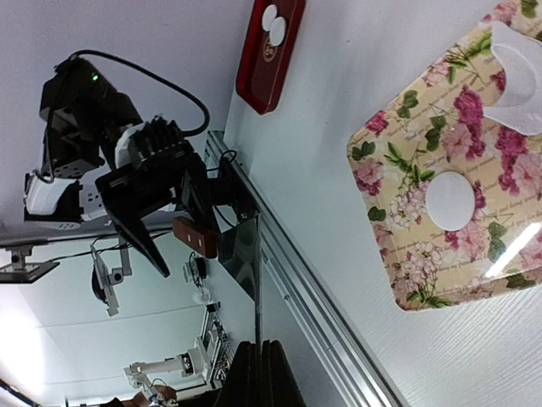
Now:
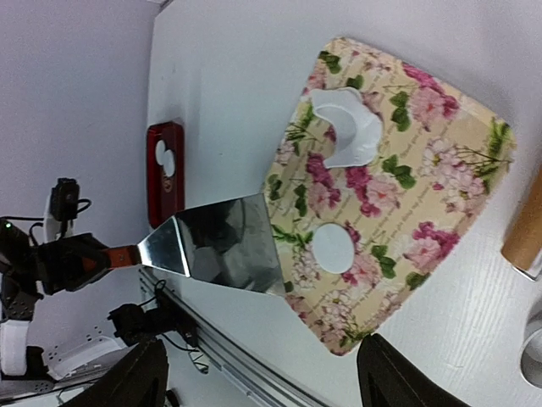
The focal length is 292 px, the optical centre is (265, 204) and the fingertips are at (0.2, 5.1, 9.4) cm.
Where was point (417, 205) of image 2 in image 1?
out of view
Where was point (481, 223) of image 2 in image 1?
out of view
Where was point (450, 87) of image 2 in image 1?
out of view
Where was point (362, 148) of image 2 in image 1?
[532, 117]
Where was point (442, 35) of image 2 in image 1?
out of view
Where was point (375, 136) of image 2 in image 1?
out of view
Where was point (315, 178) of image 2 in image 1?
[462, 118]
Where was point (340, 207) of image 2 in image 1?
[478, 163]
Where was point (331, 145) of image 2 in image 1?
[495, 92]
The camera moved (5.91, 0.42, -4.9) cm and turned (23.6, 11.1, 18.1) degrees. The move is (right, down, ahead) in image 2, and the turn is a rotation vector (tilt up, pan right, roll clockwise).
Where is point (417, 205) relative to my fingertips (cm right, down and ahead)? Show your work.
Same point in image 1: out of view, so can't triangulate
Depth by eye ≈ 23.3 cm
Right of the camera ≈ 13.4 cm
Down from the camera ≈ 0.1 cm
From the fingertips = (right, down, depth) − fingertips = (13.4, 0.1, 23.3) − (0.2, 5.1, 9.4) = (13.2, -5.0, 13.9) cm
Would closing now pinch that exact spot? no
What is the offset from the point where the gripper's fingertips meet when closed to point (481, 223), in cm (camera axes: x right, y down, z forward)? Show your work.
Same point in image 1: out of view, so can't triangulate
Depth by eye ≈ 19.4 cm
Right of the camera ≈ 17.7 cm
Down from the camera ≈ 1.6 cm
From the fingertips = (right, down, depth) − fingertips = (17.7, 1.6, 19.4) − (0.2, 5.1, 9.4) = (17.5, -3.5, 10.0) cm
Would closing now pinch that exact spot? no
